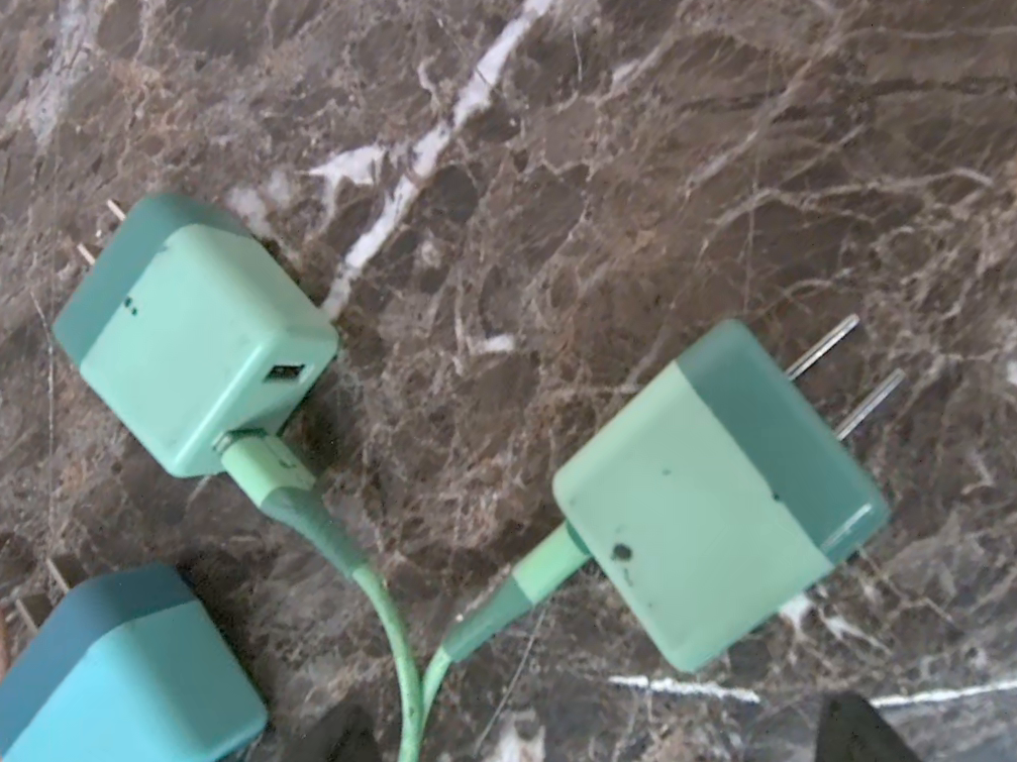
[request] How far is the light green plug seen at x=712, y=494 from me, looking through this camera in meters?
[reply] 0.11
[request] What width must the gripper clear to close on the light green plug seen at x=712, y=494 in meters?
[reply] 0.04
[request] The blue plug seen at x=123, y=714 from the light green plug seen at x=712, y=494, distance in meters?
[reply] 0.13
